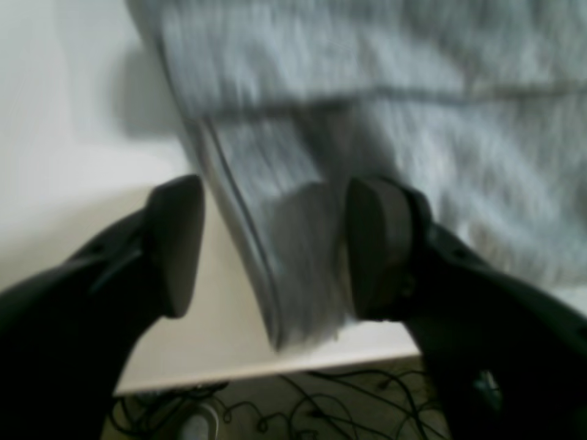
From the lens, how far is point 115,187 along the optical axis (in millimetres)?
143

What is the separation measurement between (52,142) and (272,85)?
0.103 meters

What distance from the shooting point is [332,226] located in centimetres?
11.5

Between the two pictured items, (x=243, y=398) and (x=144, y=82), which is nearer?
(x=144, y=82)

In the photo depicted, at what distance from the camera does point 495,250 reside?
116mm

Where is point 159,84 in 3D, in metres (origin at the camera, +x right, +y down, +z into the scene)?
(-0.057, -0.057, 0.139)

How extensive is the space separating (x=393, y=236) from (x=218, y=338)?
0.314 ft

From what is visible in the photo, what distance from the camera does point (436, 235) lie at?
8.2 centimetres

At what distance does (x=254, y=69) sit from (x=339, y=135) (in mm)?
41

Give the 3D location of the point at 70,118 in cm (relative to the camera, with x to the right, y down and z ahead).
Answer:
(-9.9, -4.5, 14.3)

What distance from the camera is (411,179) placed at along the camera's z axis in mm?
115

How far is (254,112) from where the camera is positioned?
4.63 inches

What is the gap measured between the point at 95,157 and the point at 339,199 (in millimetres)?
108

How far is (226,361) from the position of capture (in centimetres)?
14.1

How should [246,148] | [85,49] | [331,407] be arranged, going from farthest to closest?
[331,407] > [85,49] > [246,148]

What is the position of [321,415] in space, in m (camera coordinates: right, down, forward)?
(0.075, 0.533, 0.902)

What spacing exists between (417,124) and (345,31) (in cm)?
4.6

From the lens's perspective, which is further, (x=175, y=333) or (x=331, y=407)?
(x=331, y=407)

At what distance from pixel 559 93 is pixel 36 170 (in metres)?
0.224

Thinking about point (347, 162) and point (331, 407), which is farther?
point (331, 407)

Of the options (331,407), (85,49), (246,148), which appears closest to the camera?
(246,148)

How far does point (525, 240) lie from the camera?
0.384 feet

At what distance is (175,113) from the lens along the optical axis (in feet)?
0.454
